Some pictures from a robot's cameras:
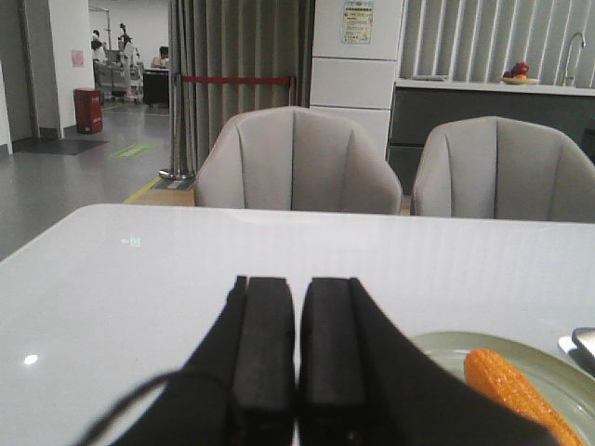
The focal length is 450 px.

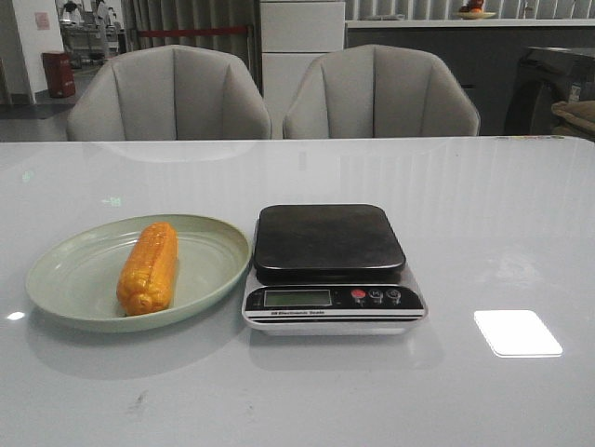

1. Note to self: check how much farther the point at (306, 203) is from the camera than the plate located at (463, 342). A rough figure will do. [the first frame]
roughly 719 millimetres
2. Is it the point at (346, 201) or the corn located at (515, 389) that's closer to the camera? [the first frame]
the corn located at (515, 389)
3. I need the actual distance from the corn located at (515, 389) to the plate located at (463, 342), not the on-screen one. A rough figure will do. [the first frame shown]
roughly 98 millimetres
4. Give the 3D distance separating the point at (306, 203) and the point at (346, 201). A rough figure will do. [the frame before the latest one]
roughly 105 millimetres
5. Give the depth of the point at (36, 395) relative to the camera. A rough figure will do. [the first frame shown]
roughly 386 millimetres
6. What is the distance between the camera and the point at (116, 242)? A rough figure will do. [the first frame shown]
roughly 705 millimetres
